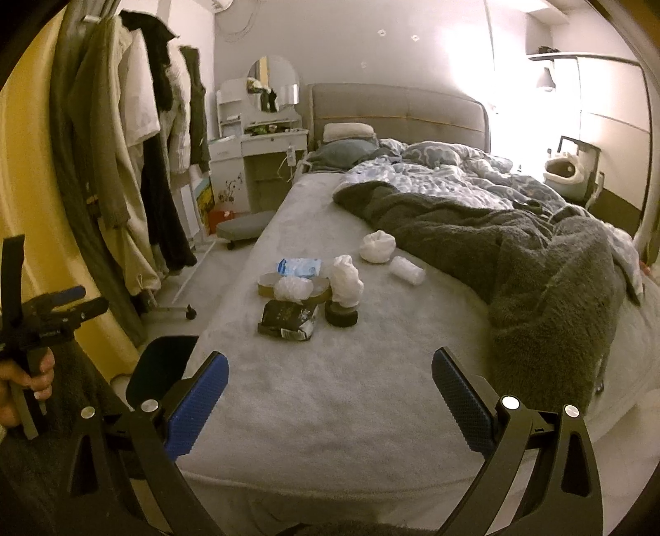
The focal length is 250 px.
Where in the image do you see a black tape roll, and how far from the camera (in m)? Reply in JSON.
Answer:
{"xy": [341, 316], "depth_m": 0.326}

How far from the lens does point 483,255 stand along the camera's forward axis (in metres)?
0.341

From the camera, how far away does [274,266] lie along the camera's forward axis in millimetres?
479

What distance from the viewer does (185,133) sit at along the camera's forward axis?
90.4 centimetres

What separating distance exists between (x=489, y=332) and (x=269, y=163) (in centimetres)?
190.4

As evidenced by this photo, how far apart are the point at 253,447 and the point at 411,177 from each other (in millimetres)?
1153

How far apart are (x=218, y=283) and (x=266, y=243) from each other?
0.756m

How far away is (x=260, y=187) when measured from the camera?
191.8cm

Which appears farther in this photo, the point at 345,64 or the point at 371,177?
the point at 345,64

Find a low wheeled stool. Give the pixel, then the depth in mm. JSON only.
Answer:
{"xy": [242, 225], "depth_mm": 1547}

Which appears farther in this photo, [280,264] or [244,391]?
[280,264]

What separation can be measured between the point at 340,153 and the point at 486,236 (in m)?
1.146

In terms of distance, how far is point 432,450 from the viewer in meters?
0.180

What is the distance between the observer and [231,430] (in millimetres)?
206

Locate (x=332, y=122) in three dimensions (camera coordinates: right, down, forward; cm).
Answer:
(1.8, -113.5, 160.0)

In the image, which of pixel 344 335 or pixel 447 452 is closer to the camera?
pixel 447 452

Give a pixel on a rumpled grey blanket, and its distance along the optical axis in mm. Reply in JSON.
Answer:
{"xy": [536, 264], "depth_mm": 228}

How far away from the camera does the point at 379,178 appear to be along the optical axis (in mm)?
983

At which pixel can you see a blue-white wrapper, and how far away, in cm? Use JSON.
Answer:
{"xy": [299, 266], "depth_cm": 43.2}

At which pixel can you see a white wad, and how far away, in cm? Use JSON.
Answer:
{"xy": [377, 245], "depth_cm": 45.5}

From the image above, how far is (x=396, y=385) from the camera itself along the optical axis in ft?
0.818

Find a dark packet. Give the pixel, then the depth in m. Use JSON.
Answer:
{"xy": [289, 320], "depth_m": 0.318}

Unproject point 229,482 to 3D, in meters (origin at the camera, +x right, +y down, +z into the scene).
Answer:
(-0.091, 0.184, 0.158)
